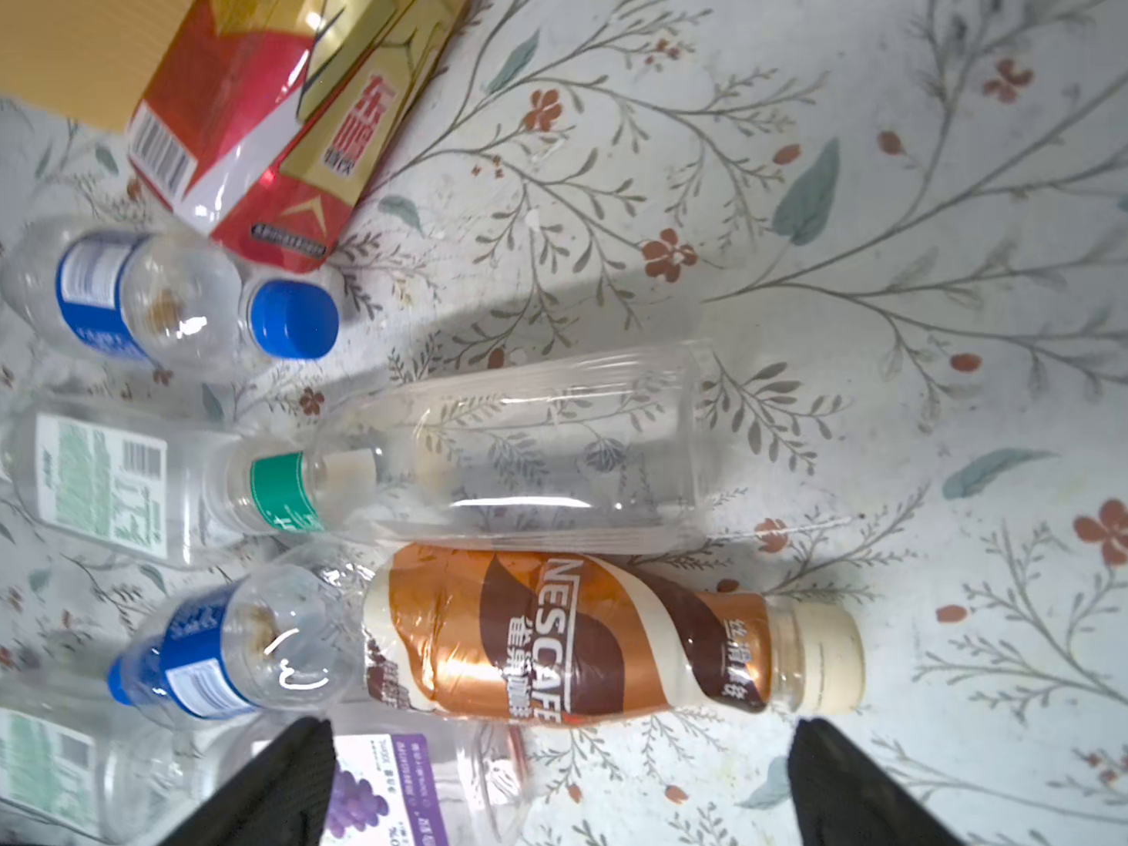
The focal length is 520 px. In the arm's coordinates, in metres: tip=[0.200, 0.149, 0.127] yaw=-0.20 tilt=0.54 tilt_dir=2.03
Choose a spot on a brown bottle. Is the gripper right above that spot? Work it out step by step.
Brown bottle: at (571, 640)
Going straight down, the gripper lands at: (638, 607)
Offset right in the picture ~ -0.019 m
Offset up in the picture ~ -0.007 m
Picture right, in the arm's axes = (cos(yaw), sin(yaw)) = (cos(-0.20), sin(-0.20)) = (0.980, -0.199)
Picture up, in the arm's axes = (-sin(yaw), cos(yaw)) = (0.199, 0.980)
Move = offset right * picture right + offset up * picture up = -0.019 * (0.980, -0.199) + (-0.007) * (0.199, 0.980) = (-0.020, -0.003) m
Target = tip + move = (0.200, 0.149) + (-0.020, -0.003) = (0.180, 0.146) m
Distance to move = sqrt((-0.020)**2 + (-0.003)**2) = 0.02022 m
Lined up (within 0.02 m)? 0.02022 >= 0.02, so no
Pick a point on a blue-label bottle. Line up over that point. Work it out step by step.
Blue-label bottle: at (233, 652)
Going straight down, the gripper lands at: (638, 607)
Offset right in the picture ~ -0.157 m
Offset up in the picture ~ -0.028 m
Picture right, in the arm's axes = (cos(yaw), sin(yaw)) = (cos(-0.20), sin(-0.20)) = (0.980, -0.199)
Picture up, in the arm's axes = (-sin(yaw), cos(yaw)) = (0.199, 0.980)
Move = offset right * picture right + offset up * picture up = -0.157 * (0.980, -0.199) + (-0.028) * (0.199, 0.980) = (-0.159, 0.004) m
Target = tip + move = (0.200, 0.149) + (-0.159, 0.004) = (0.041, 0.153) m
Distance to move = sqrt((-0.159)**2 + 0.004**2) = 0.159 m
Lined up already (within 0.02 m)? 0.159 >= 0.02, so no
